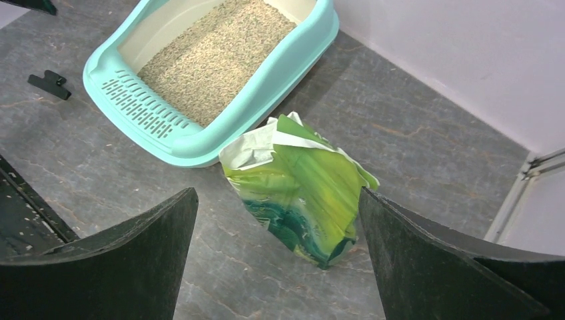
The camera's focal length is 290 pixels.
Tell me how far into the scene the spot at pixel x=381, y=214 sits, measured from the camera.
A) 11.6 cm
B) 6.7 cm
A
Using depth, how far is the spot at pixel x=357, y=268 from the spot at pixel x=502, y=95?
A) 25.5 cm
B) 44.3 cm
B
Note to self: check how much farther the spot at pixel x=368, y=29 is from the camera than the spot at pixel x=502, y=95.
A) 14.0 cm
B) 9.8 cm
B
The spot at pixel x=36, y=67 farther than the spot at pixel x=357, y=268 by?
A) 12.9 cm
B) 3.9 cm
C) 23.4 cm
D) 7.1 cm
A
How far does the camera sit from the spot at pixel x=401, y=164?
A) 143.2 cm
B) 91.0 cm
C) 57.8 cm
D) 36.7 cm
C
